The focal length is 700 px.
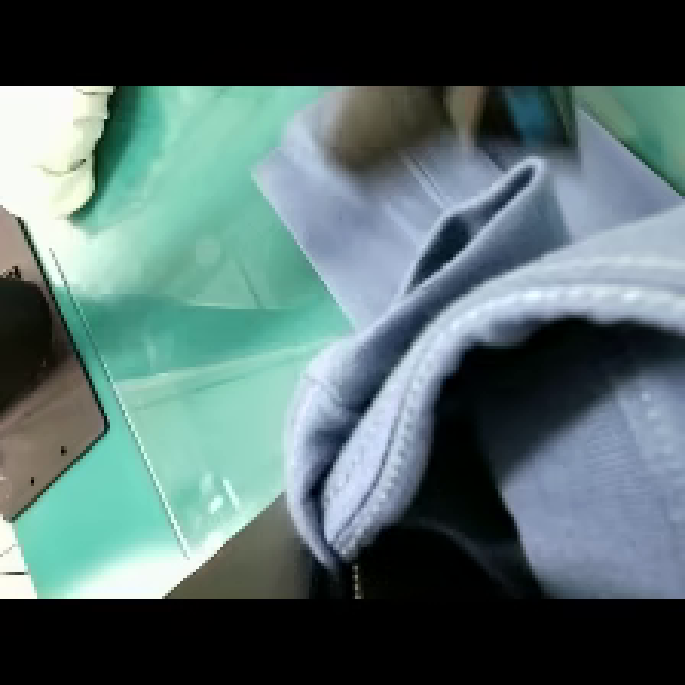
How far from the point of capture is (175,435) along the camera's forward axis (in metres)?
0.54

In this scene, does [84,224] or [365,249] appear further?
[84,224]

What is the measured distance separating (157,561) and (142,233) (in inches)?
10.33

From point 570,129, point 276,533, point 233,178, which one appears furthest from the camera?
point 233,178

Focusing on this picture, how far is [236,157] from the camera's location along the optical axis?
50.7 centimetres

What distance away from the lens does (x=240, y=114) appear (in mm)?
506

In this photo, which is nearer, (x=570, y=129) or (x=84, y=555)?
(x=570, y=129)

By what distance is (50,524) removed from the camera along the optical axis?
0.64 metres

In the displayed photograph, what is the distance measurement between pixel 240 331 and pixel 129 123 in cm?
21.2

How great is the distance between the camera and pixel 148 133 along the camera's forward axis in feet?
1.85

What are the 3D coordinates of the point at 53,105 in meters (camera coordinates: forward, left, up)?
(0.553, 0.192, 0.217)

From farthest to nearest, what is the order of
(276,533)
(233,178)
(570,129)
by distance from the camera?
1. (233,178)
2. (570,129)
3. (276,533)

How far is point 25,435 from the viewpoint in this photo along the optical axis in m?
0.66

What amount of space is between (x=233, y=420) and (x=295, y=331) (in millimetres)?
84

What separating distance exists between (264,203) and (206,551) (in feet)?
0.85

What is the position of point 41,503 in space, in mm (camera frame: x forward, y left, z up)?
(646, 236, -113)

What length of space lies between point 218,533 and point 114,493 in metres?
0.12

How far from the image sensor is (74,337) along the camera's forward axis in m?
0.62

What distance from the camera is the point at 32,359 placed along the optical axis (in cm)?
63.0

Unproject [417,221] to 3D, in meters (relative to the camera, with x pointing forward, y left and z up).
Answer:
(0.405, -0.069, 0.092)

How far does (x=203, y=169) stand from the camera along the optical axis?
52.7 centimetres

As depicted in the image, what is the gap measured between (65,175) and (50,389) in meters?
0.19

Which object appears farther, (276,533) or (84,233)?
(84,233)
